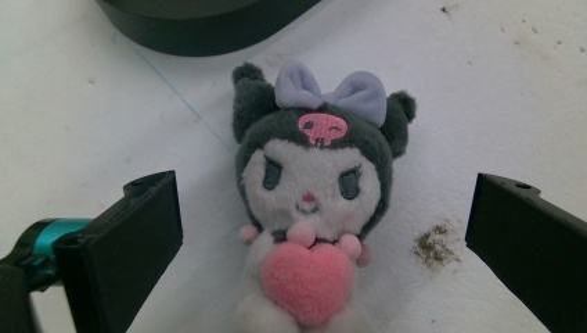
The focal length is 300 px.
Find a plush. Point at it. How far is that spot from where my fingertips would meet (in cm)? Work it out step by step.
Where the fingertips would meet: pixel (319, 186), depth: about 11.4 cm
Plush: pixel (323, 142), depth: about 11.2 cm
Ahead = object depth - fingertip depth = 11.2 - 11.4 = -0.2 cm
Right of the fingertips: about 0.1 cm
Down from the fingertips: about -1.7 cm
Distance = sqrt(ahead^2 + right^2 + down^2) = sqrt((-0.2)^2 + 0.1^2 + (-1.7)^2) = 1.7 cm
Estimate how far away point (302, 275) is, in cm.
9.4
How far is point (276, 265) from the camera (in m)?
0.10
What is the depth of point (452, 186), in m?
0.16
